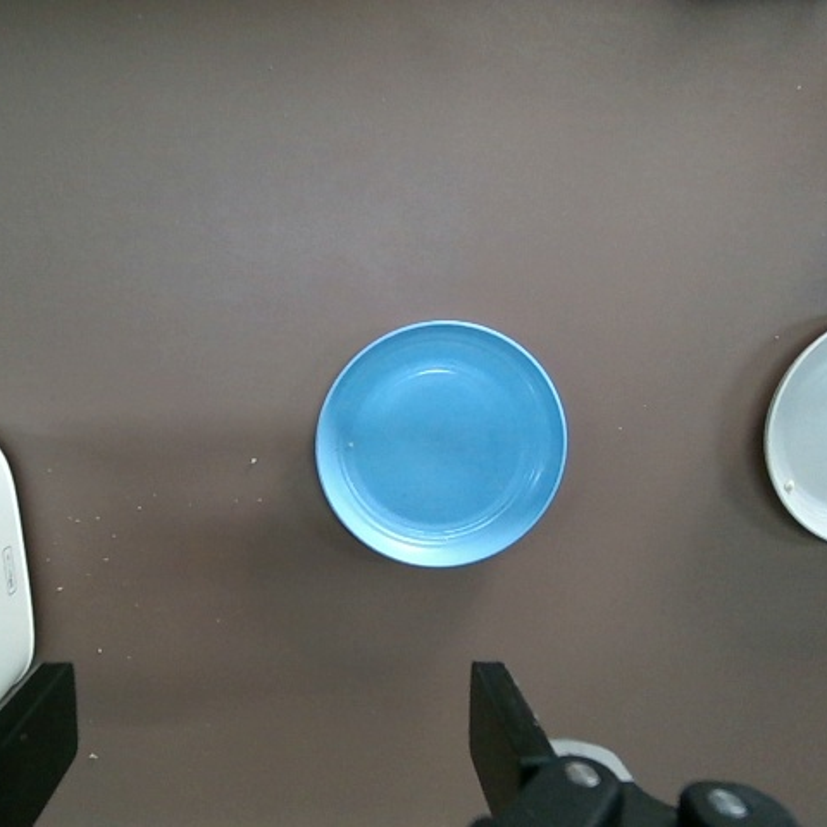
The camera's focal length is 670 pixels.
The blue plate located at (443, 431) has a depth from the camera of 54.0 centimeters.
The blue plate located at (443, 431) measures 19.6 centimeters across.
